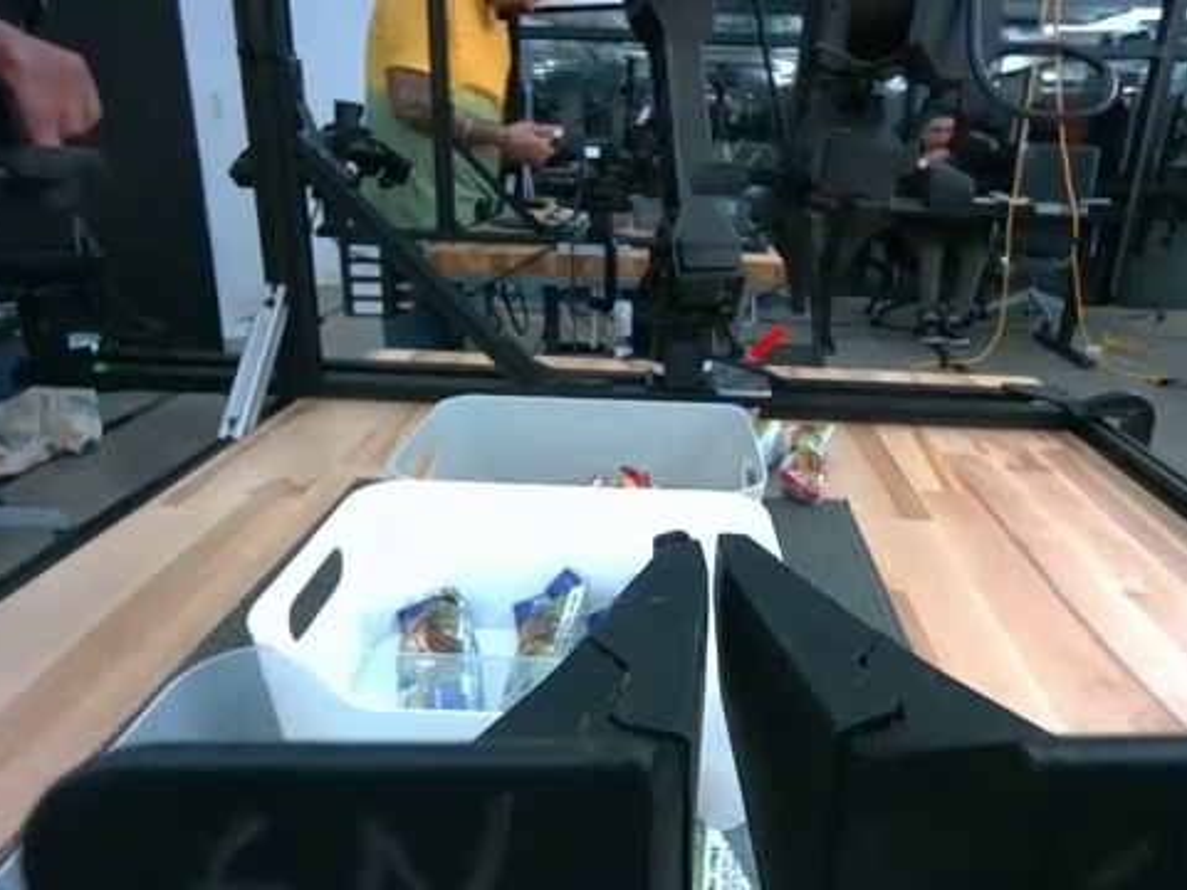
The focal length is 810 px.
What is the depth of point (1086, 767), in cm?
3.5
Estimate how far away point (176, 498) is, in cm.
54.8
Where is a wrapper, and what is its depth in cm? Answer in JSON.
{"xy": [441, 671], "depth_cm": 34.1}
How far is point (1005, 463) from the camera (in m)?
0.660
